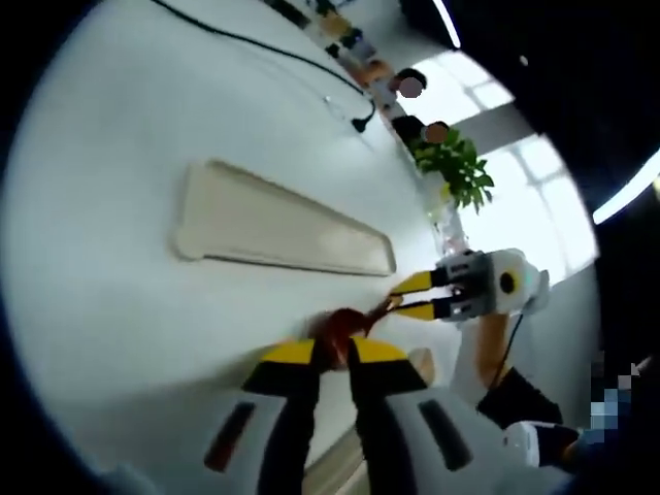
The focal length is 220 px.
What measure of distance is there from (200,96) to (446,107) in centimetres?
348.5

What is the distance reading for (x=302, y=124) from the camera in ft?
0.801

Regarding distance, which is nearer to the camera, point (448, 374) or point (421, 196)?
point (448, 374)

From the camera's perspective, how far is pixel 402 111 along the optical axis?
273.0 centimetres

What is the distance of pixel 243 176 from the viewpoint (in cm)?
14.1

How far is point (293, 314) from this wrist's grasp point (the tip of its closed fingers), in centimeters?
3.1

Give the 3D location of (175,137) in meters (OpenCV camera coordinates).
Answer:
(-0.105, -0.070, 0.099)

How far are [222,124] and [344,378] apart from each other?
0.759 ft

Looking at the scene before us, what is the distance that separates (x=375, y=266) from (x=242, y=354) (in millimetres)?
202

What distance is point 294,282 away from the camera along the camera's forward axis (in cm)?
15.2

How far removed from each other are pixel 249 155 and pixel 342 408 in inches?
8.63

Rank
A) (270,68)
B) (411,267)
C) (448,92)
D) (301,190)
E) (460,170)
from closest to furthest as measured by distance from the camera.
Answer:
(301,190) < (270,68) < (411,267) < (460,170) < (448,92)

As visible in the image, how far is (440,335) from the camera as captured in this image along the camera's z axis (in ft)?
1.584

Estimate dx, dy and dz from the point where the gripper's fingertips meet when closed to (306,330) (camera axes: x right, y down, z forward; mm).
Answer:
(-18, 10, 20)

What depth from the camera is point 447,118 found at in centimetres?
242.7

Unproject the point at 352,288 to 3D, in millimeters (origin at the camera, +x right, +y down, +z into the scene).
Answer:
(16, 43, 211)

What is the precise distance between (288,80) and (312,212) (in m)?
0.241

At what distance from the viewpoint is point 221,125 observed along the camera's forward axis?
5.31 inches

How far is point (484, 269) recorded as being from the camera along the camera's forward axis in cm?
21.0

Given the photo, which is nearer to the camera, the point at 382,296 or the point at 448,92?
the point at 382,296

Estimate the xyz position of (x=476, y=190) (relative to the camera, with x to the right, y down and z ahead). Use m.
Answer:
(0.623, -0.243, 0.789)

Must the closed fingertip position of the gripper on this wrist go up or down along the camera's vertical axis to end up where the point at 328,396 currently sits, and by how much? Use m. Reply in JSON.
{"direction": "down", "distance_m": 0.064}

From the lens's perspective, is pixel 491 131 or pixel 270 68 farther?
pixel 491 131

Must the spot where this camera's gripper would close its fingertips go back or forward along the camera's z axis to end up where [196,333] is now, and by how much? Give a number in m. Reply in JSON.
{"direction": "back", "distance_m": 0.041}

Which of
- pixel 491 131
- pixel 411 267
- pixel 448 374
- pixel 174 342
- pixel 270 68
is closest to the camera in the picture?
pixel 174 342

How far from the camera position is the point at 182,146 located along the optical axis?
0.336ft

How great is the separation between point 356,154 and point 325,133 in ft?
0.322
